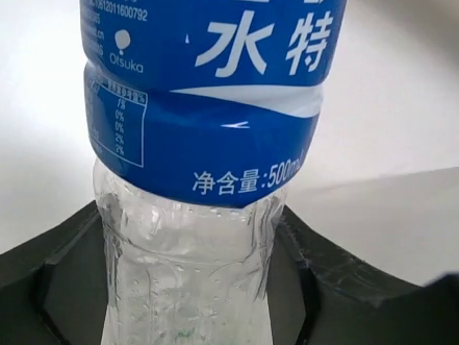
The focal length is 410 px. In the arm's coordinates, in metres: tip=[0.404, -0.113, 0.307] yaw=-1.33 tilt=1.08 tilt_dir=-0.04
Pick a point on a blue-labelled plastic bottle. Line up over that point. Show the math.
Blue-labelled plastic bottle: at (212, 62)
Going straight down, the gripper lands at: (69, 207)
Offset right in the picture ≈ -0.025 m, ignoring height (the point only appears right of the landing spot because of the viewpoint)
Offset up in the picture ≈ 0.028 m
Picture right, in the arm's axes = (cos(yaw), sin(yaw)) = (cos(-1.33), sin(-1.33)) = (0.238, -0.971)
Picture up, in the arm's axes = (-sin(yaw), cos(yaw)) = (0.971, 0.238)
Move = offset right * picture right + offset up * picture up = -0.025 * (0.238, -0.971) + 0.028 * (0.971, 0.238) = (0.021, 0.031) m
Goal = tip + move = (0.404, -0.113) + (0.021, 0.031) = (0.425, -0.082) m
Length of the move = sqrt(0.021^2 + 0.031^2) = 0.037 m
Lined up before the move (within 0.02 m)? 0.037 >= 0.02, so no
